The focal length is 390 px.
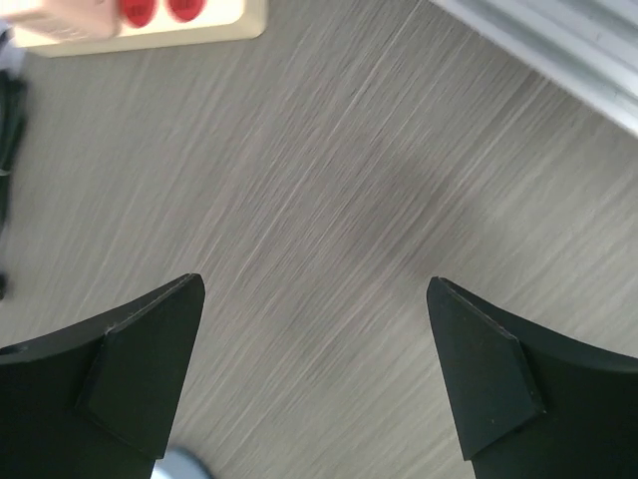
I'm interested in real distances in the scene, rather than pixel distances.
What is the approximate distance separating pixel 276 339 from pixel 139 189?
0.610 feet

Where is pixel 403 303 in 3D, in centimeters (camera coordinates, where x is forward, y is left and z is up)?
(26.9, -5.7, -4.5)

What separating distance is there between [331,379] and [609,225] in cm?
20.9

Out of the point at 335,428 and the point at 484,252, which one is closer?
the point at 484,252

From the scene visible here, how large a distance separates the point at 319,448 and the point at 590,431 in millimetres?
287

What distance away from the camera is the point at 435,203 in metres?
0.253

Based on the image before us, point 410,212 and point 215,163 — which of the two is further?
point 215,163

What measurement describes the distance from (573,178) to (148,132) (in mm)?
327

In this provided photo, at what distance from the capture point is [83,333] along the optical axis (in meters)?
0.087

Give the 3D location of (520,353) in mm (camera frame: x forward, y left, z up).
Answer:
(82, -42, -24)

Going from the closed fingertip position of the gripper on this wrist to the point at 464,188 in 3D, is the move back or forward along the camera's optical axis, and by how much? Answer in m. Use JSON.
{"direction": "forward", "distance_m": 0.096}

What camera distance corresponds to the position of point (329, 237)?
0.937 feet

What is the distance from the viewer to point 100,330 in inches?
3.52

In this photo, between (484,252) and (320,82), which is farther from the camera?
(320,82)

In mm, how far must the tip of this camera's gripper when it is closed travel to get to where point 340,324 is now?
149

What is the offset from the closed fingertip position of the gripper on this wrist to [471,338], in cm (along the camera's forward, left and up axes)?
(-4.1, -4.5, -1.0)

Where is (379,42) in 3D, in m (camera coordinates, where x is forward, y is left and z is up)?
(0.255, -0.039, 0.129)

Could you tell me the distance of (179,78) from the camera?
322mm

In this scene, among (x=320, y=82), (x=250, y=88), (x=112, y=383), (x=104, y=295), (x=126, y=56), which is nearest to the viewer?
(x=112, y=383)

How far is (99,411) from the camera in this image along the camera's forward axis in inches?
3.20

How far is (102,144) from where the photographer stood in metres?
0.367

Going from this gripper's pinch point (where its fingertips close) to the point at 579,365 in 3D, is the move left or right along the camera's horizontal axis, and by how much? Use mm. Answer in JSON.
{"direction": "right", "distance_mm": 47}

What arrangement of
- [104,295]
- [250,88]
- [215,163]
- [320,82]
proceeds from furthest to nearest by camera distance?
[104,295]
[215,163]
[250,88]
[320,82]

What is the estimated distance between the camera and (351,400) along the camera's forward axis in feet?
0.964

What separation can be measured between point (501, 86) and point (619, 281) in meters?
0.131

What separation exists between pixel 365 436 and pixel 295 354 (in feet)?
0.263

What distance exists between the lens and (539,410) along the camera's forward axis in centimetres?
7.5
